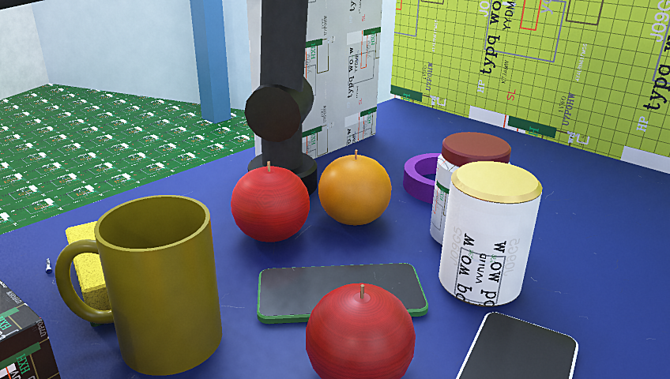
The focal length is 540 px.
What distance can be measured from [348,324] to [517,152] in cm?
51.7

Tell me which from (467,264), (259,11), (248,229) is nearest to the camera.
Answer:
(467,264)

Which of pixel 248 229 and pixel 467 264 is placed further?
pixel 248 229

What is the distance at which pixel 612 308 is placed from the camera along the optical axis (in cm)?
47.4

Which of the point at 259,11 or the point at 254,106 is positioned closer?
the point at 254,106

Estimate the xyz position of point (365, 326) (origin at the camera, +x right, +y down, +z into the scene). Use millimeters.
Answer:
(20, 89, 351)

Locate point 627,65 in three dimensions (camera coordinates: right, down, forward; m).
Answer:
(0.388, -0.164, 0.716)

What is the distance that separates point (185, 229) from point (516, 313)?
0.287 metres

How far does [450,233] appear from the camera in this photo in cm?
46.4

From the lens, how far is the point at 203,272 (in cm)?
38.3

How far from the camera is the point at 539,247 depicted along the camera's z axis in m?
0.559

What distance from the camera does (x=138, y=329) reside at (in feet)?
1.243

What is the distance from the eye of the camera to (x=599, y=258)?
21.35 inches

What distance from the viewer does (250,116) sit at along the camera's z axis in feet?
1.955

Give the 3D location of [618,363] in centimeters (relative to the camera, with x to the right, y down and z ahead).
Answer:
(21.8, 13.4, 41.5)

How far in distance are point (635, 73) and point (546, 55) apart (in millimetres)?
123

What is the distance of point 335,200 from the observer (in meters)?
0.557

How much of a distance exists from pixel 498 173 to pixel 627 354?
0.173m

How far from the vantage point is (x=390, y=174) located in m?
0.710

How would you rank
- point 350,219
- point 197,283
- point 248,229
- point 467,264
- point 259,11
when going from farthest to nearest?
point 259,11, point 350,219, point 248,229, point 467,264, point 197,283

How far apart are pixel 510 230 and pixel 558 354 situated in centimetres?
10.0

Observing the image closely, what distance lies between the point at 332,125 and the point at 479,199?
36.0cm
